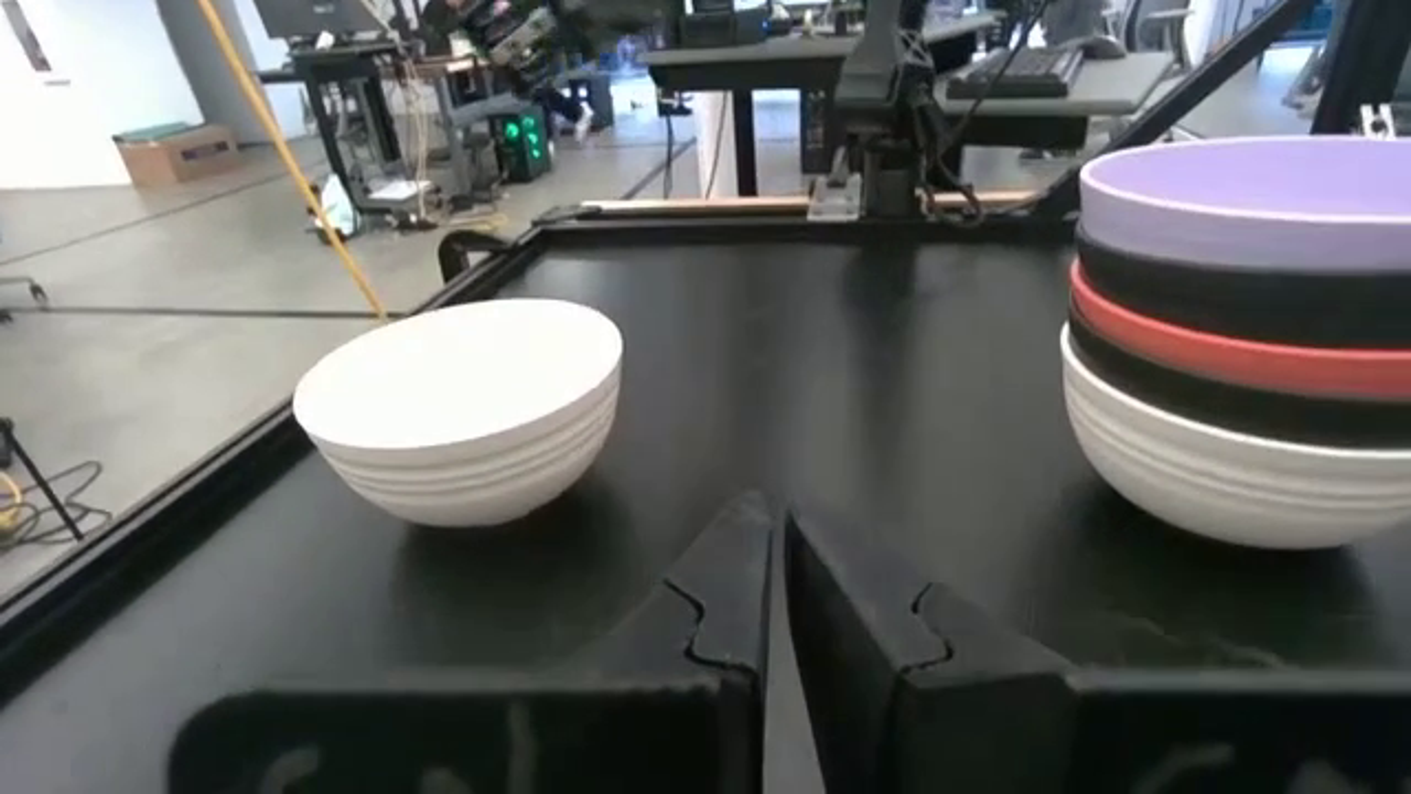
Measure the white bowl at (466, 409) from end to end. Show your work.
Actual size ≈ 12.9 cm
Edges: (319, 447), (617, 387)
Size in pixels = sqrt((617 - 319)^2 + (447 - 387)^2) = 304 px
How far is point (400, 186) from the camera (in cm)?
447.9
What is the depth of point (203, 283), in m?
3.61
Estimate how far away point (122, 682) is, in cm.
28.6
